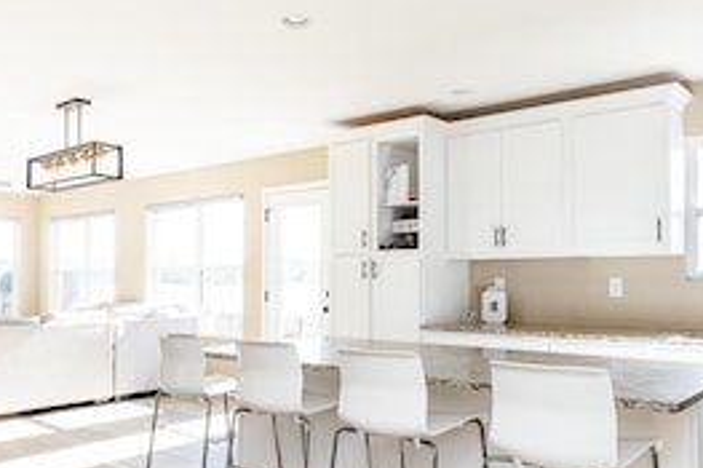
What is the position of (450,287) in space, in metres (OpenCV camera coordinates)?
(0.73, 0.40, 5.17)

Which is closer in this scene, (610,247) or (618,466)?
(618,466)

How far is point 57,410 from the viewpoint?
6445 mm

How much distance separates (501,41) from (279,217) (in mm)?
3759

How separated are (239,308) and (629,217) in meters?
4.38

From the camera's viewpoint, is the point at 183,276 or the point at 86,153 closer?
the point at 86,153

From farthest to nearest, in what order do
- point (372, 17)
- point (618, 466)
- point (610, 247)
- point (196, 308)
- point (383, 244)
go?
1. point (196, 308)
2. point (383, 244)
3. point (610, 247)
4. point (372, 17)
5. point (618, 466)

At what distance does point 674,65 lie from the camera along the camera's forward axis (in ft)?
13.5

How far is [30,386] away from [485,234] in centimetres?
413

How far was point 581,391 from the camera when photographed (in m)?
1.93

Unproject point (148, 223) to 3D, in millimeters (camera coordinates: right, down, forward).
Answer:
(-2398, -109, 8524)

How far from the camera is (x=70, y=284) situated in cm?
975

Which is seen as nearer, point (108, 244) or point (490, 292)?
point (490, 292)

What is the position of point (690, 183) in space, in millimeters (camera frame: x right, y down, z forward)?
(2130, -310, 4395)

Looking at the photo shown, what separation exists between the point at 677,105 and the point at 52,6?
347 centimetres

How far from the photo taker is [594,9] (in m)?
3.34

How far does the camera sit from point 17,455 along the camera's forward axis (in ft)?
16.1

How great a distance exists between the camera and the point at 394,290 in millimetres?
5070

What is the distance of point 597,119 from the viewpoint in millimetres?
4417

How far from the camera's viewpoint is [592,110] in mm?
4436

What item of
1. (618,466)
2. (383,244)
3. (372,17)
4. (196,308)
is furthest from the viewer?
(196,308)

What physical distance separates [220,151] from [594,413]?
5.54 meters

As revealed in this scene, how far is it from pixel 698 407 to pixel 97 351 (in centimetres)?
565
